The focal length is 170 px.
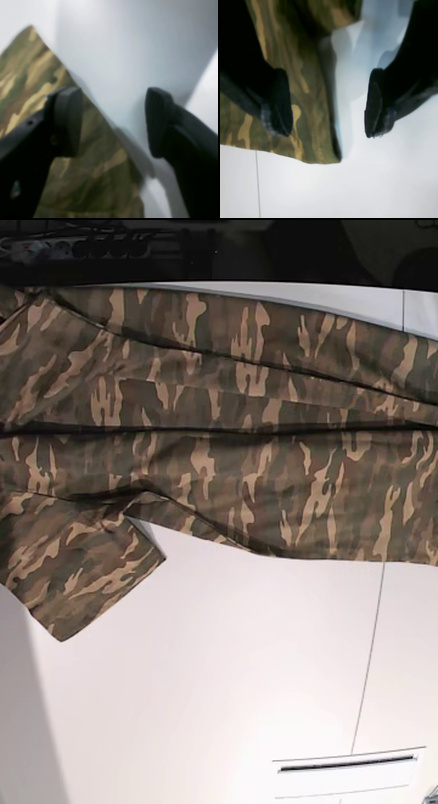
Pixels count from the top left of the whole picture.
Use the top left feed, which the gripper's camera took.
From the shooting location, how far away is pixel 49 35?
0.209m

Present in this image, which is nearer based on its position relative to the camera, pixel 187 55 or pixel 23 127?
pixel 23 127

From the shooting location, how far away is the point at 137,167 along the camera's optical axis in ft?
0.458

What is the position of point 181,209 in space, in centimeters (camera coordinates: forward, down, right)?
(12.4, 7.6, 5.5)

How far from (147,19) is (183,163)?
14.9 cm

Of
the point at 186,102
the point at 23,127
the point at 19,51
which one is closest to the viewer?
the point at 23,127

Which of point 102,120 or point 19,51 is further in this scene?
point 19,51

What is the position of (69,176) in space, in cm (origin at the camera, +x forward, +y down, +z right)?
(15.4, 6.3, -3.7)

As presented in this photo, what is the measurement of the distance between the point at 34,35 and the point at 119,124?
0.166m

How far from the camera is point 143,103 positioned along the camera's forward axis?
14.9 centimetres

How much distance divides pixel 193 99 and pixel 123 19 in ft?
0.366

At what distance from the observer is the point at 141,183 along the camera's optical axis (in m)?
0.136

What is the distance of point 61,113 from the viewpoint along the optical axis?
0.283 ft

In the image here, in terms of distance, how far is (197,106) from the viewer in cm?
13.4

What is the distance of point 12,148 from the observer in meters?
0.064

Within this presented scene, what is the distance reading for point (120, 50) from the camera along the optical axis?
16.9 cm

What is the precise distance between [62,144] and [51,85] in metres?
0.111
